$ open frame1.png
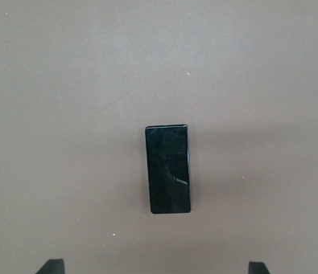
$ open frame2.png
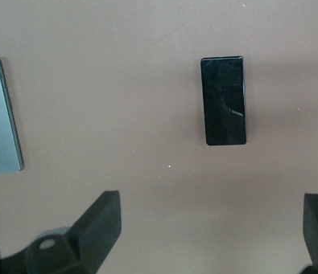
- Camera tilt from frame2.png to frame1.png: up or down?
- Up
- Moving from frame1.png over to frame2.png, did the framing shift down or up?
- Down
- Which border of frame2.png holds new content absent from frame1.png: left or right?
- Left
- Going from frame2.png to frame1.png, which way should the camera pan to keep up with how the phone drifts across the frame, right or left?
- Left
